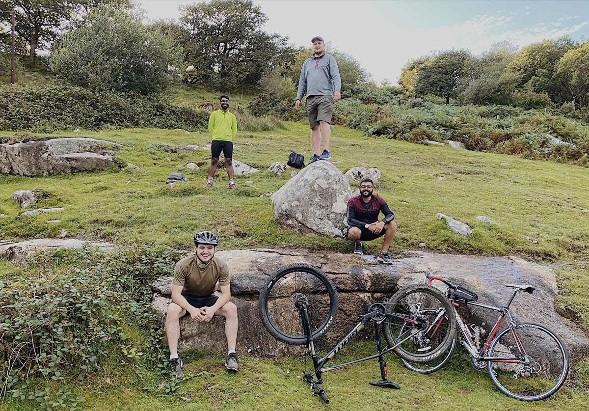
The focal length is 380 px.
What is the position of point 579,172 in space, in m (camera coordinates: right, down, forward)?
(11.06, -1.29, 14.68)

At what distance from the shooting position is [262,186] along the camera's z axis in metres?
10.0

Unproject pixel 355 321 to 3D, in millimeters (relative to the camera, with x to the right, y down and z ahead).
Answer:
(871, 1657, 5398)

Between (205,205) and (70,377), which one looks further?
(205,205)

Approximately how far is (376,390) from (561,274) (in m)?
4.02

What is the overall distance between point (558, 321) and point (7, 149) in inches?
560

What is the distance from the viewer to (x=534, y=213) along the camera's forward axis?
9.29 metres

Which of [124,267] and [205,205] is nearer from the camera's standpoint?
[124,267]

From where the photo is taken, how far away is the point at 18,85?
1820 cm

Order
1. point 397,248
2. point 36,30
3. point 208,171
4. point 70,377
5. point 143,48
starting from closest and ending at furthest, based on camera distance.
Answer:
point 70,377
point 397,248
point 208,171
point 143,48
point 36,30

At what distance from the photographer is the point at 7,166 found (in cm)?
1141

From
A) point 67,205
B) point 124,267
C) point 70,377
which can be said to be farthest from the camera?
point 67,205

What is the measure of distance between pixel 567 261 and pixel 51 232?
31.0 ft

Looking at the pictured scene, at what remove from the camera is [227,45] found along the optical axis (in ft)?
129

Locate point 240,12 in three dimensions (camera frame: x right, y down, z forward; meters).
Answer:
(-5.50, -19.62, 38.44)

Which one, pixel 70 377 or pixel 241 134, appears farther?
pixel 241 134

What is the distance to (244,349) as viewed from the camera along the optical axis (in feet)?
16.0

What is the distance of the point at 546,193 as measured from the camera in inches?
442

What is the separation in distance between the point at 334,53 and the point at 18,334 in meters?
49.3

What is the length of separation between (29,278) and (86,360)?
1843mm

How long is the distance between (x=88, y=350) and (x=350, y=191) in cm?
499

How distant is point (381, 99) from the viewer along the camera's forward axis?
3050 centimetres

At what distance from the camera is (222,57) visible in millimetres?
37750
